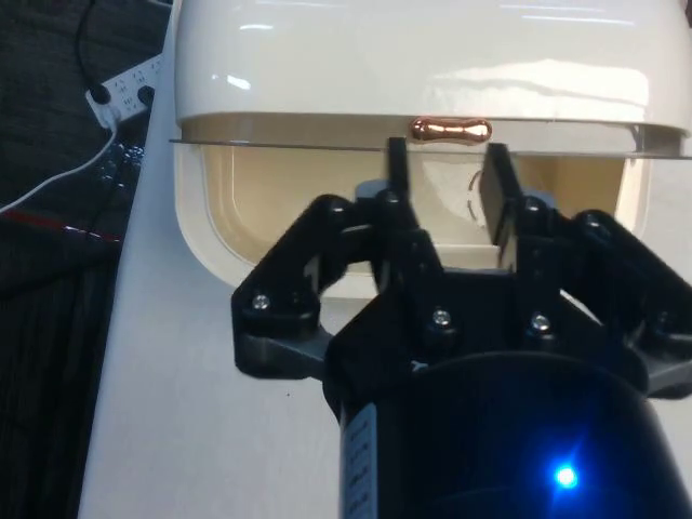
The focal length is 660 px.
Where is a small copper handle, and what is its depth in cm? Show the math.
Location: (469, 132)
Opposite edges: (410, 129), (491, 133)
Apparent size = √((491 − 410)² + (133 − 129)²) = 81 px
Real size ≈ 4.4 cm
Depth = focal length × real size ÷ apparent size = 660 × 4.4 ÷ 81 = 35.9 cm
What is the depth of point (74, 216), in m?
1.41
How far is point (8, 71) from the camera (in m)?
1.38
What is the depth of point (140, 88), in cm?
135.5
